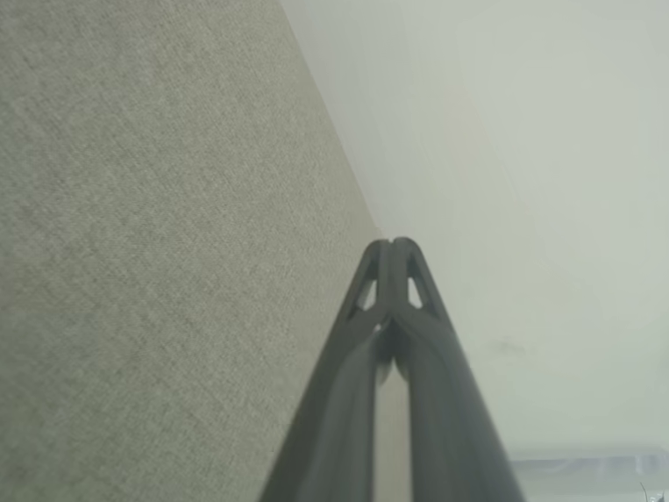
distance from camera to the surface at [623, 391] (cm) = 91.4
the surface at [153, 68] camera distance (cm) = 21.0
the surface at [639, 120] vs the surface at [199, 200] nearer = surface at [199, 200]
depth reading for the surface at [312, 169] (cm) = 34.1
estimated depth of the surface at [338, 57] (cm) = 59.1
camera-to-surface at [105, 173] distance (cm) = 18.4
